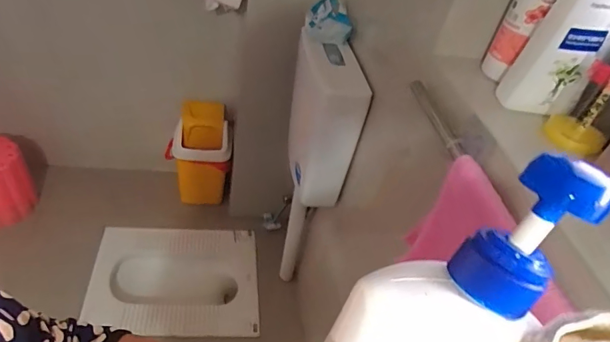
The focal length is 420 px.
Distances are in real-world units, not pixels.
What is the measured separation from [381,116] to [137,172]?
120.5 cm

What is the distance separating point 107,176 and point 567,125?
159.9cm

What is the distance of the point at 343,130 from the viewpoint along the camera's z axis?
980 millimetres

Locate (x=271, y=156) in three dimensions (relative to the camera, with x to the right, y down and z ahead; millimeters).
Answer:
(-140, -61, 1708)

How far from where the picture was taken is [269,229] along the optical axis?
1.635 meters

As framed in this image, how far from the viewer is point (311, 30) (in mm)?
995

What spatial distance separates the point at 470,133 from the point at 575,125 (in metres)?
0.109

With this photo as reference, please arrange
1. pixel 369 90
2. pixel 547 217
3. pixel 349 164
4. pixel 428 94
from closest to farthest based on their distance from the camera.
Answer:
pixel 547 217 < pixel 428 94 < pixel 369 90 < pixel 349 164

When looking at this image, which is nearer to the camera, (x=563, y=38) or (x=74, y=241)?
(x=563, y=38)

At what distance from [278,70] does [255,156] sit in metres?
0.352

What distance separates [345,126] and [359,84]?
108 mm

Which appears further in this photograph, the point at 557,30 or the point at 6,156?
the point at 6,156

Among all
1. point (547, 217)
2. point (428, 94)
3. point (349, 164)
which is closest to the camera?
point (547, 217)

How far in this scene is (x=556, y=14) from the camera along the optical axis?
0.509 m

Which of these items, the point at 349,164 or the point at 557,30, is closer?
the point at 557,30

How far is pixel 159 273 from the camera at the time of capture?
58.38 inches

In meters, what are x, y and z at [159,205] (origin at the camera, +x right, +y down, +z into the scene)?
(-0.587, 0.140, 1.632)

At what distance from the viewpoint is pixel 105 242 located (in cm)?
148.5

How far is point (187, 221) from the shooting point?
1.614 m

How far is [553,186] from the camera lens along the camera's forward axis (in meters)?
0.175

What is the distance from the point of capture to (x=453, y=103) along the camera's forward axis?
2.120ft

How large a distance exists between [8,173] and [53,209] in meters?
0.210

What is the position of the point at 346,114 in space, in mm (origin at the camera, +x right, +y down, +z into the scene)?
(88, -125, 946)
